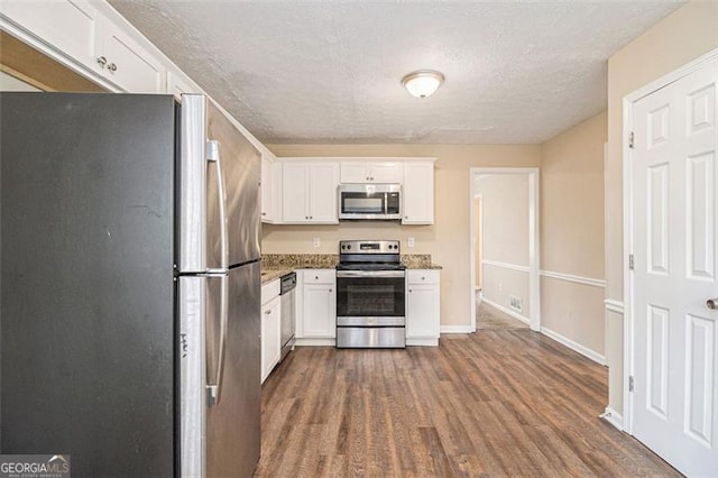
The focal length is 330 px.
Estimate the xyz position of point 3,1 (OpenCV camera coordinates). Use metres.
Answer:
(-1.11, -0.74, 1.03)

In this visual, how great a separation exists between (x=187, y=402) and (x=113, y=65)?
1.51m

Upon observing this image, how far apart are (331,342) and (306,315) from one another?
435 mm

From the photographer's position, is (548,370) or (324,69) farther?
(548,370)

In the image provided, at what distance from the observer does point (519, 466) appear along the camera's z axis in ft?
5.92

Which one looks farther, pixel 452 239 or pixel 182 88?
pixel 452 239

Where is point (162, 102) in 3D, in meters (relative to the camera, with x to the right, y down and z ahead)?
(-0.65, -0.45, 1.10)

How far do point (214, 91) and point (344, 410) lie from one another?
2.73 m

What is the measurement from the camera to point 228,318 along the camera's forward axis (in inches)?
51.3

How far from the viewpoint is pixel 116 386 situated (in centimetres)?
108

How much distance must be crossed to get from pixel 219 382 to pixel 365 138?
3437 millimetres

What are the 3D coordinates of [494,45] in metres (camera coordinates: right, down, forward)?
(0.85, -1.22, 2.08)

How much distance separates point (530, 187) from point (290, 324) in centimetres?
358

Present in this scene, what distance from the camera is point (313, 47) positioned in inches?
83.4

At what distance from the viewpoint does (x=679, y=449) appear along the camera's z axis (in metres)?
1.76

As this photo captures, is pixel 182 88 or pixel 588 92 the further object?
pixel 588 92

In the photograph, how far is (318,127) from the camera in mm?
3689

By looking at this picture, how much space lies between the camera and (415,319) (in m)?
3.82

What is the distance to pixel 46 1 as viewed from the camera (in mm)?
1201

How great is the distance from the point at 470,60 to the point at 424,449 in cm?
252

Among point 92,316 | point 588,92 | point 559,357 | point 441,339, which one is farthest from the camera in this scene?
point 441,339

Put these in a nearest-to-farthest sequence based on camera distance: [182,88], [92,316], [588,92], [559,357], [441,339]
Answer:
[92,316], [182,88], [588,92], [559,357], [441,339]

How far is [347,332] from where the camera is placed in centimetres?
376
